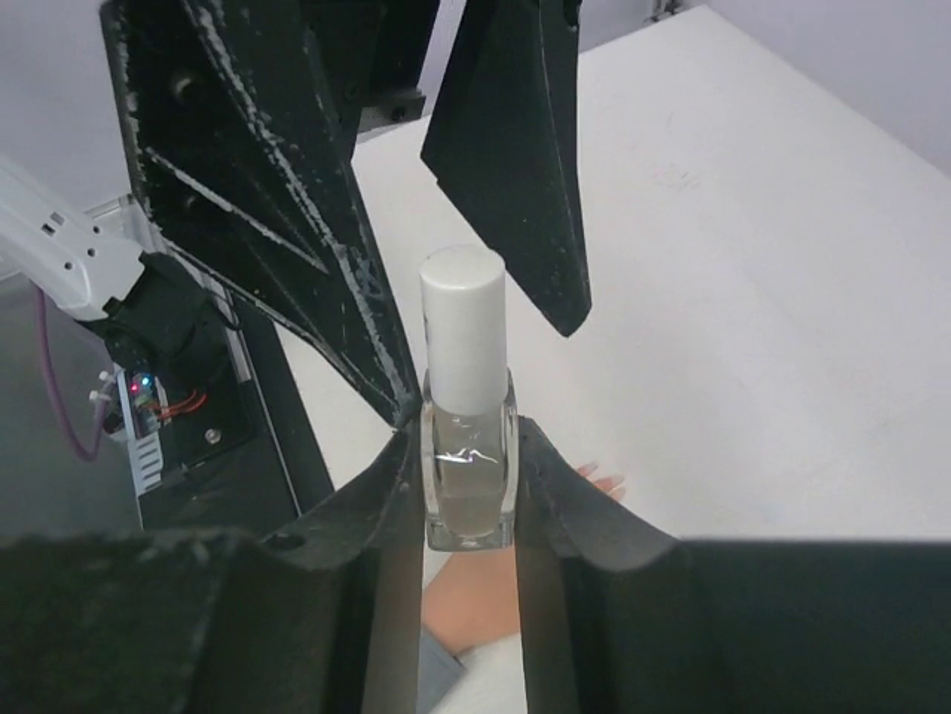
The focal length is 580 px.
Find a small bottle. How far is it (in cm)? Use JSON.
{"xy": [470, 417], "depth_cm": 11.9}
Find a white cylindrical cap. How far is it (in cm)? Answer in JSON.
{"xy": [464, 275], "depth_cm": 10.4}
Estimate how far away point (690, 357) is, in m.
0.534
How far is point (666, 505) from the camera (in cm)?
46.8
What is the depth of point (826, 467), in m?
0.469
